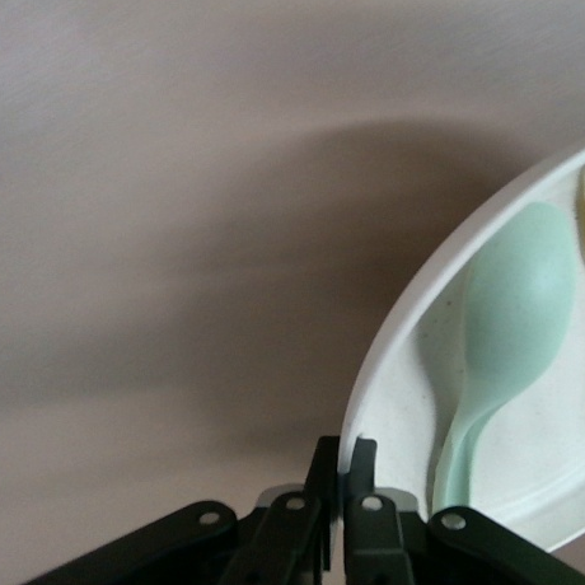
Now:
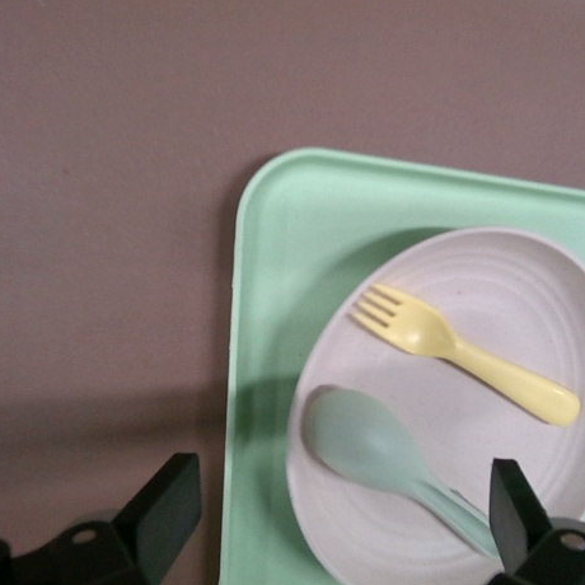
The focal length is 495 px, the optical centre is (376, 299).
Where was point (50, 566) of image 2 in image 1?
on the gripper
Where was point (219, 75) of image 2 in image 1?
out of view
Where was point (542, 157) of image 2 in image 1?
out of view
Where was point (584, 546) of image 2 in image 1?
on the gripper
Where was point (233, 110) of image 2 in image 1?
out of view
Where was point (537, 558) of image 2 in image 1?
on the gripper
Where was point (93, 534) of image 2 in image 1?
on the gripper
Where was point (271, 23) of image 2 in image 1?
out of view
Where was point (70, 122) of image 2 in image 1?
out of view
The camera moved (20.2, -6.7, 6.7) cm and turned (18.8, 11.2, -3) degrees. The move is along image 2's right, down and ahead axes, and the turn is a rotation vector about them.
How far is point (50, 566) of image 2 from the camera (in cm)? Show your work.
In image 1: it moves with the camera, so can't triangulate
Depth by eye ~ 9.8 cm
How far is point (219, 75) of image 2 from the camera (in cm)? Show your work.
In image 1: out of view, so can't triangulate
Depth by eye ~ 19.9 cm
